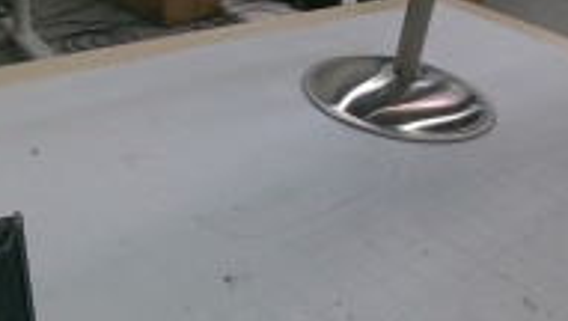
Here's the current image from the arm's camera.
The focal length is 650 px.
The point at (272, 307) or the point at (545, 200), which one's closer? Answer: the point at (272, 307)
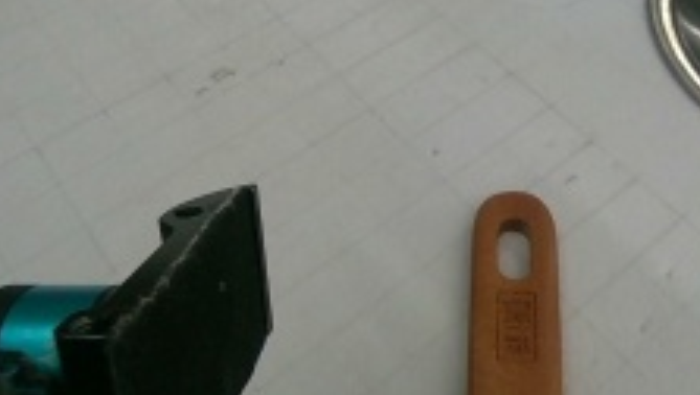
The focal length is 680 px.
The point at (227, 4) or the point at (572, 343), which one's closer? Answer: the point at (572, 343)
